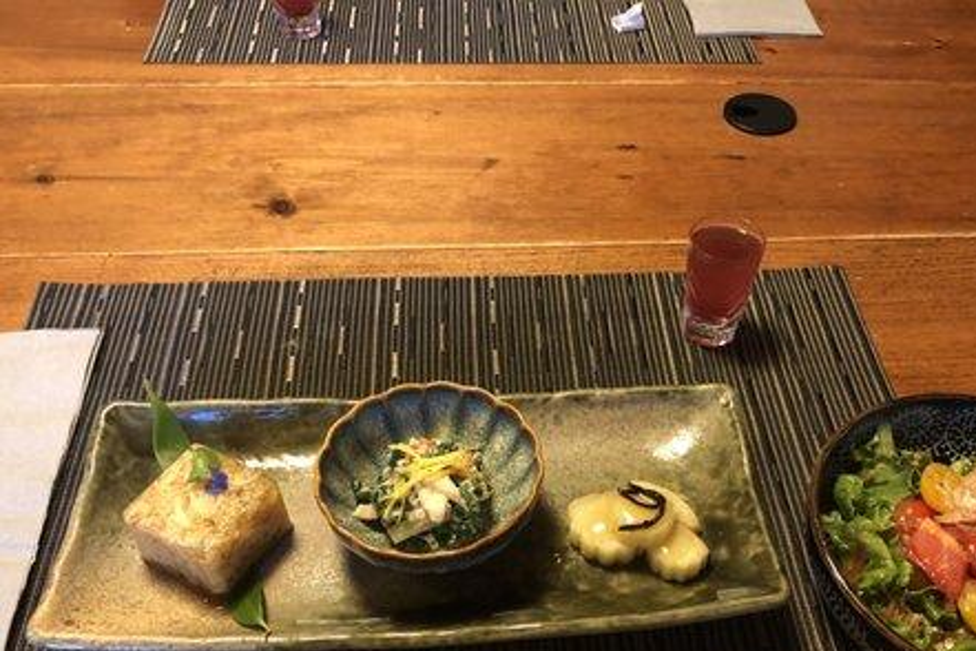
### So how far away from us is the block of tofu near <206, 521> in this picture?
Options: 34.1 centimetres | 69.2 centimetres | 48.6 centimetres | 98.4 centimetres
48.6 centimetres

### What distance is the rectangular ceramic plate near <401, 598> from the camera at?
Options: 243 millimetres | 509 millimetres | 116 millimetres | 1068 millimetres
509 millimetres

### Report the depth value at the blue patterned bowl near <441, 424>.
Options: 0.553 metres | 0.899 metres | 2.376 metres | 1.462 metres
0.553 metres

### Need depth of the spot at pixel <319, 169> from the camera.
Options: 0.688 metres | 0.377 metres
0.688 metres

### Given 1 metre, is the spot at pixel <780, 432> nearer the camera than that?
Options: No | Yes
Yes

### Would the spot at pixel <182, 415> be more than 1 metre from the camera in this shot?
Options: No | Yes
No

